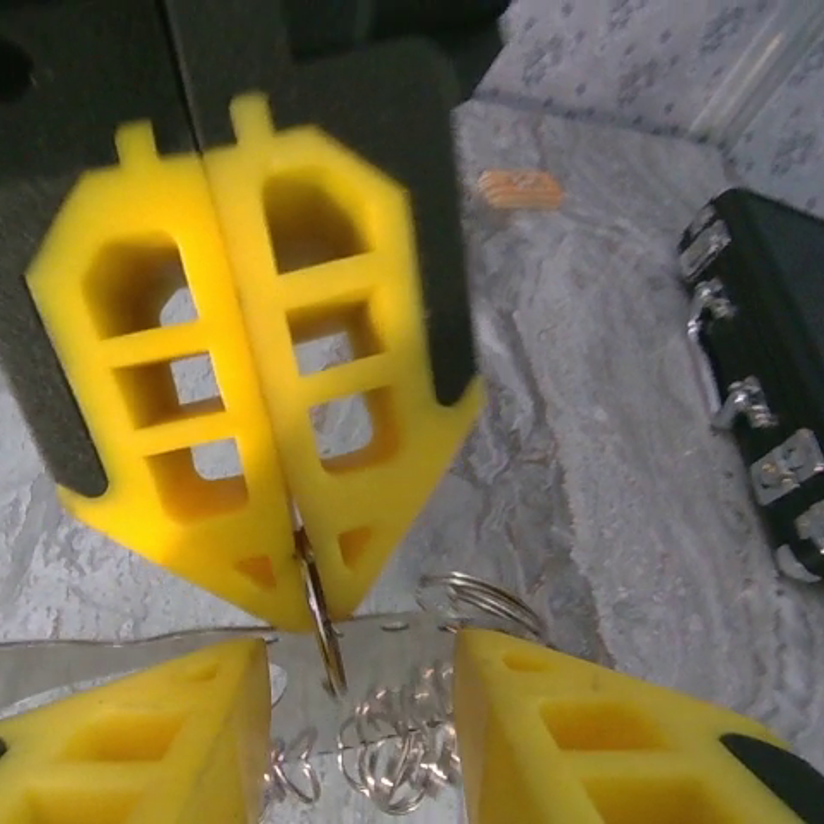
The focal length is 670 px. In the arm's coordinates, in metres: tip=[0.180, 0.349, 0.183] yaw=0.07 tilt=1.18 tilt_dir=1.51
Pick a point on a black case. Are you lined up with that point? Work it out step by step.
Black case: pixel (797, 296)
Spot straight below the gripper: below the image
Offset right in the image: about 0.310 m
Offset up in the image: about 0.283 m
Image right, in the arm's axes = (cos(yaw), sin(yaw)) = (cos(0.07), sin(0.07)) = (0.998, 0.070)
Image up, in the arm's axes = (-sin(yaw), cos(yaw)) = (-0.070, 0.998)
Move = offset right * image right + offset up * image up = 0.310 * (0.998, 0.070) + 0.283 * (-0.070, 0.998) = (0.290, 0.304) m
Goal = tip + move = (0.180, 0.349) + (0.290, 0.304) = (0.470, 0.653) m
Distance to move = sqrt(0.290^2 + 0.304^2) = 0.420 m
Lined up (within 0.02 m)? 0.420 >= 0.02, so no
